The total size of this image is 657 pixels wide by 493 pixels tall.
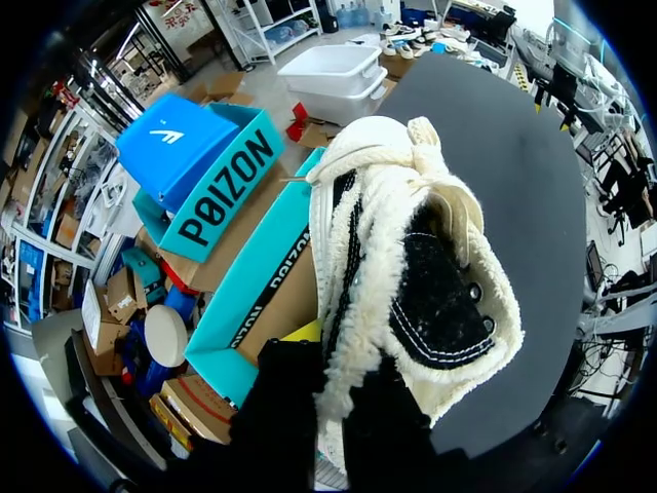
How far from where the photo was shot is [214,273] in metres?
0.57

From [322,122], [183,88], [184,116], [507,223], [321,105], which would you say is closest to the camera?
[507,223]

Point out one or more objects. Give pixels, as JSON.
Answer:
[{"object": "fleecy-rimmed shoe", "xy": [411, 257]}]

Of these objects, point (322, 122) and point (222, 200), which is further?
point (322, 122)

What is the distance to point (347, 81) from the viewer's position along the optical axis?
2.116 feet

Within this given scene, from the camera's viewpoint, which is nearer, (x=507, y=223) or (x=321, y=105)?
(x=507, y=223)

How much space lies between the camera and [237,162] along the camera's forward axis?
17.89 inches

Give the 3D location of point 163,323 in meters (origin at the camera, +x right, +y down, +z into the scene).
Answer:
(-0.799, 0.390, 0.757)

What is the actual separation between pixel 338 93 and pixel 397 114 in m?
0.42

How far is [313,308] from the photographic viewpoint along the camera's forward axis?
348mm

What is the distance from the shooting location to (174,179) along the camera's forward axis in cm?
32.8

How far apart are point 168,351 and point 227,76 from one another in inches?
91.51

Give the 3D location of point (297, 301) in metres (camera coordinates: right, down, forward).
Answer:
(-0.057, 0.101, 0.354)

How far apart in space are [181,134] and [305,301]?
45.2cm

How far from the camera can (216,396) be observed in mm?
731

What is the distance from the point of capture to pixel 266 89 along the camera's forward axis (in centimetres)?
192.1

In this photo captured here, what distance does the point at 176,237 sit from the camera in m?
0.40

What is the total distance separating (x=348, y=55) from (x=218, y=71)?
135.65 inches
